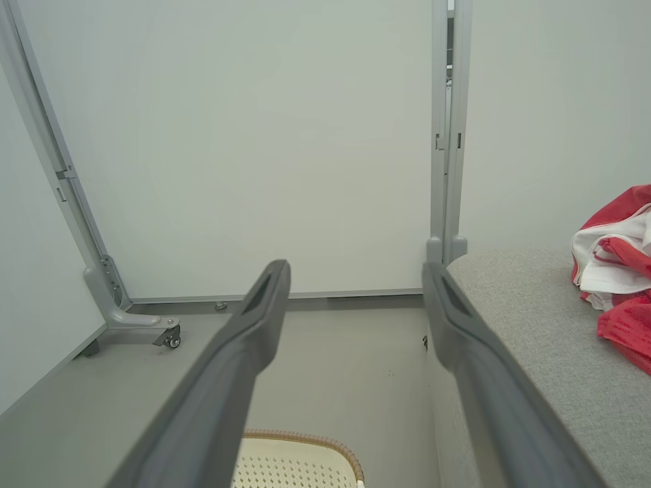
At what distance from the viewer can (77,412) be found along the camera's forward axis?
78.4 cm

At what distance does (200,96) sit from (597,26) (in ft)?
2.89

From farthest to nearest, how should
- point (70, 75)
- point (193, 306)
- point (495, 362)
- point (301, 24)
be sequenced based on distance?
1. point (193, 306)
2. point (70, 75)
3. point (301, 24)
4. point (495, 362)

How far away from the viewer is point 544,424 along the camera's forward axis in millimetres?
55

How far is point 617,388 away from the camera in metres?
0.26

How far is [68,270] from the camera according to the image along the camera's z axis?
0.84m

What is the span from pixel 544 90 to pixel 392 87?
33.4 centimetres

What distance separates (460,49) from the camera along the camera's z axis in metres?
0.69

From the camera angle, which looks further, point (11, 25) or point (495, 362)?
point (11, 25)

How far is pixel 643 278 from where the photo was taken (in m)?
0.29

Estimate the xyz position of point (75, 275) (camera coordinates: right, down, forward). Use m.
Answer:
(-0.635, 0.081, 0.863)

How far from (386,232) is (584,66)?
56.6 centimetres

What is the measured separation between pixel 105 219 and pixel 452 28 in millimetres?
1021

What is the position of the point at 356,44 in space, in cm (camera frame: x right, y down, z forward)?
(6.8, -43.7, 72.0)

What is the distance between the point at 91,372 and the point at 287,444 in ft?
2.33

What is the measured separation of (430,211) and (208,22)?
677 mm

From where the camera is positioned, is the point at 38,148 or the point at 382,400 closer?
the point at 382,400

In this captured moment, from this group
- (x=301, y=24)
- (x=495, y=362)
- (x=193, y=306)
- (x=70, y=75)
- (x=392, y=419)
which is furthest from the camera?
(x=193, y=306)

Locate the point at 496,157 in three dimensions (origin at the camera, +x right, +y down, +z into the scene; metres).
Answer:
(0.404, -0.204, 0.764)

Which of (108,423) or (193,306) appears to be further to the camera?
(193,306)

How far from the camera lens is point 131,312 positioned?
1.09 metres

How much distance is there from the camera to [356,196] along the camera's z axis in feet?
2.80

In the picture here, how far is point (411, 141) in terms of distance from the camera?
783 millimetres
